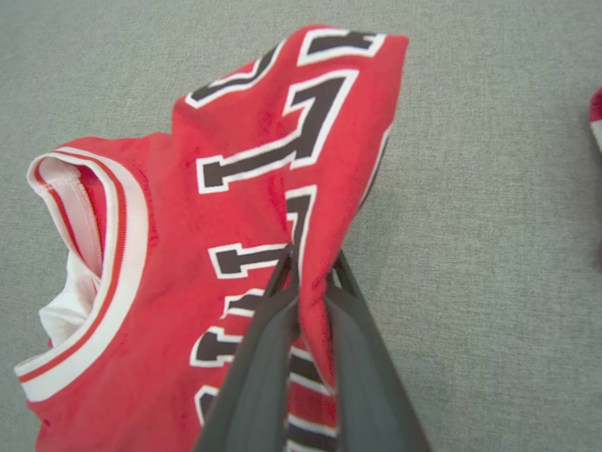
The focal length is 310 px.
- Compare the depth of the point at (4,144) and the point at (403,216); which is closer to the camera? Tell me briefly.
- The point at (403,216).
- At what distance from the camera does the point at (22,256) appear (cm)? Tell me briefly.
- About 22 centimeters.
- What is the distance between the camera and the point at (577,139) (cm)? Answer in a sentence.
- The camera is 17 centimeters from the point at (577,139).
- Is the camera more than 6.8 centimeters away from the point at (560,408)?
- yes
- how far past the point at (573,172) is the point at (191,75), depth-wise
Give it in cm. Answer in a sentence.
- The point at (191,75) sits 7 centimeters further back.
